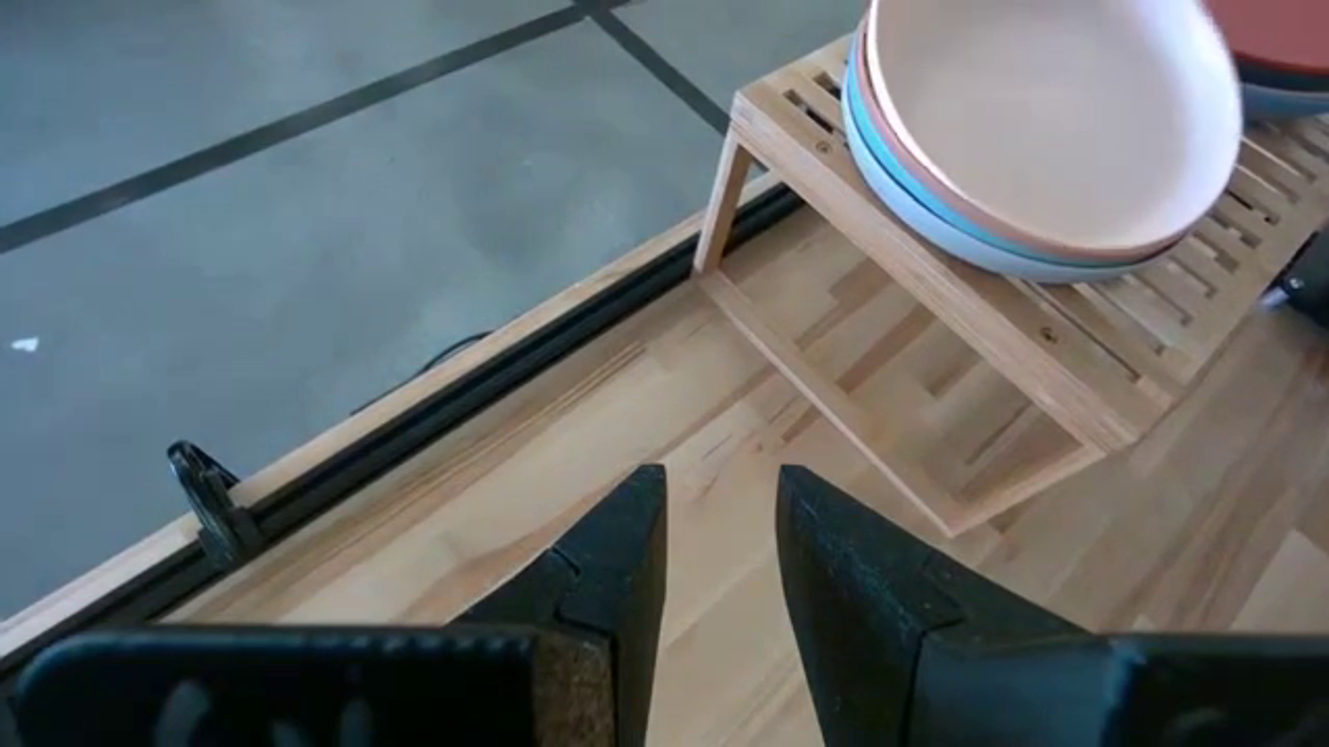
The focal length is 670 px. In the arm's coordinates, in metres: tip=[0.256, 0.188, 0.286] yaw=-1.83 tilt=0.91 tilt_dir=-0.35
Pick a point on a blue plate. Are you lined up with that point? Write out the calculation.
Blue plate: at (977, 225)
Going straight down, the gripper lands at: (629, 704)
Offset right in the picture ~ 0.135 m
Offset up in the picture ~ 0.167 m
Picture right, in the arm's axes = (cos(yaw), sin(yaw)) = (cos(-1.83), sin(-1.83)) = (-0.256, -0.967)
Picture up, in the arm's axes = (-sin(yaw), cos(yaw)) = (0.967, -0.256)
Move = offset right * picture right + offset up * picture up = 0.135 * (-0.256, -0.967) + 0.167 * (0.967, -0.256) = (0.127, -0.173) m
New position = tip + move = (0.256, 0.188) + (0.127, -0.173) = (0.383, 0.015) m
Length of the move = sqrt(0.127**2 + (-0.173)**2) = 0.215 m
Lined up (within 0.02 m)? 0.215 >= 0.02, so no
